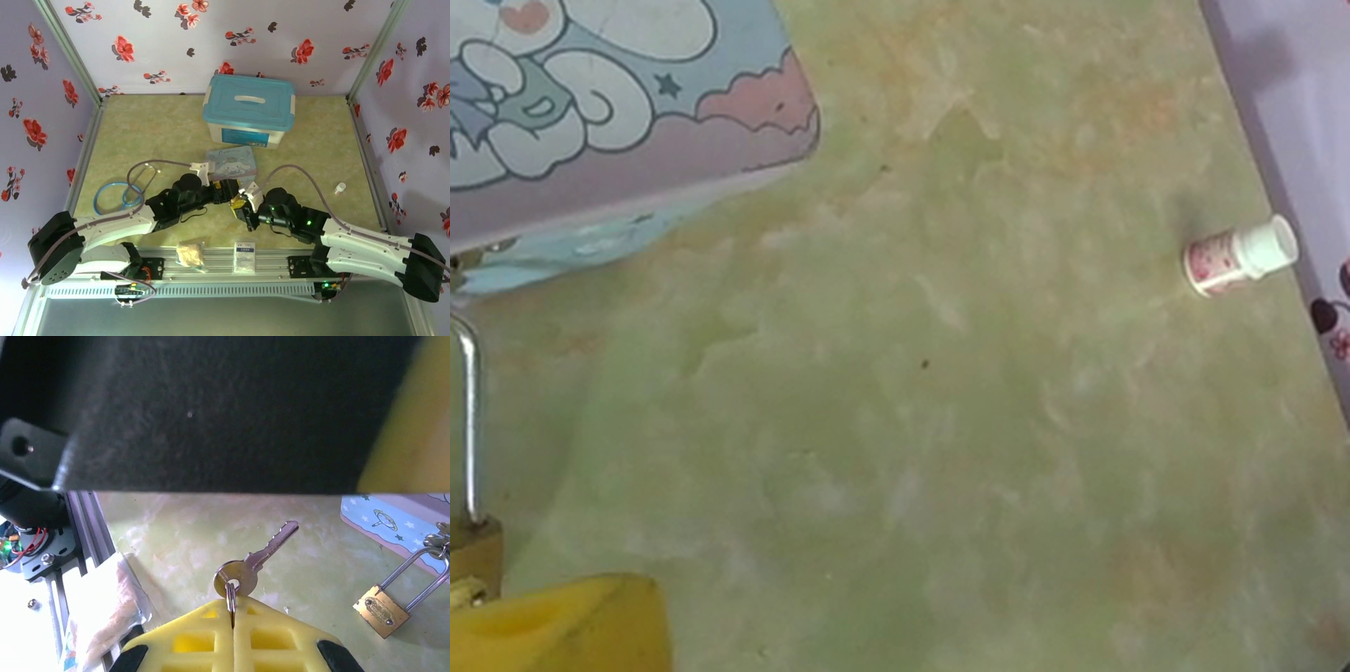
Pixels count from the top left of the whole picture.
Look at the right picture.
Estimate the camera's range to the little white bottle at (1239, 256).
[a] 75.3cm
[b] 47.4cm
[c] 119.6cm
b
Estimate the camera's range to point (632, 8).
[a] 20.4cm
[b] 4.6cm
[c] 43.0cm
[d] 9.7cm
a
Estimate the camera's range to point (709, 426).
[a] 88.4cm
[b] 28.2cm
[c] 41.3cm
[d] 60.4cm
b
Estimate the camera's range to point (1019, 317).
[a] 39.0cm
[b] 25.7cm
a
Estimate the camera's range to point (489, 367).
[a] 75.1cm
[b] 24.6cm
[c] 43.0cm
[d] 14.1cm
b
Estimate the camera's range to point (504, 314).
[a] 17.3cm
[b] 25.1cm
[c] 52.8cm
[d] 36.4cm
b
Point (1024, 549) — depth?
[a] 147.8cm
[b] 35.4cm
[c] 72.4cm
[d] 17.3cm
b
